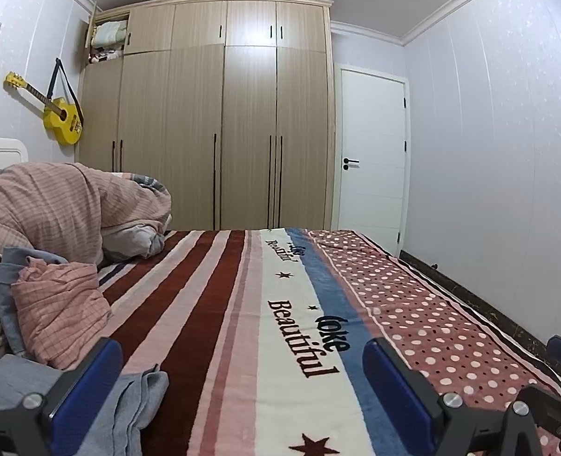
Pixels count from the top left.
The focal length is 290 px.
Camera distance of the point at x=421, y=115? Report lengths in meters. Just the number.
2.577
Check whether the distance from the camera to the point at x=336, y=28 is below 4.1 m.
Yes.
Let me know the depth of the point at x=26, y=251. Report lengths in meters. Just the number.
0.340
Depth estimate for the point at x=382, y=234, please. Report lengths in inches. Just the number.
119.5
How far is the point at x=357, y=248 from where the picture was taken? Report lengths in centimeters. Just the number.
117.0
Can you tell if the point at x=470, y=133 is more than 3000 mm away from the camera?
No.
